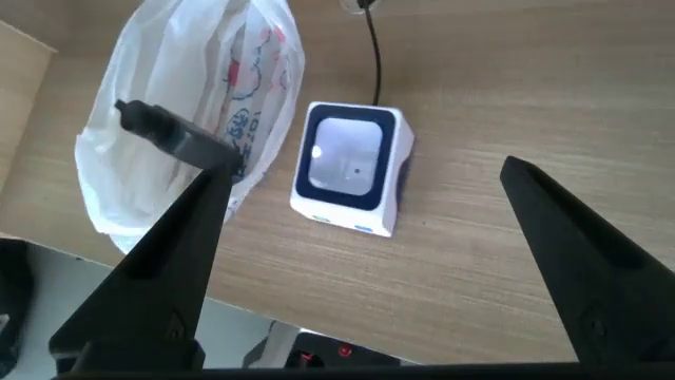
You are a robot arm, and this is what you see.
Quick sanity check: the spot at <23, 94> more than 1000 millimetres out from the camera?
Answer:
Nope.
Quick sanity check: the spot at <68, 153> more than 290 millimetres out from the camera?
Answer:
Yep.
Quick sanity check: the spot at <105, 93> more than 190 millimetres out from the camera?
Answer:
Yep.
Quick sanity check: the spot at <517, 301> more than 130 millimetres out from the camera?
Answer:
Yep.
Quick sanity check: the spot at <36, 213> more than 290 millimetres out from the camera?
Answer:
Yep.
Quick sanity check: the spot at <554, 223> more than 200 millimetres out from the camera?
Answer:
Nope.
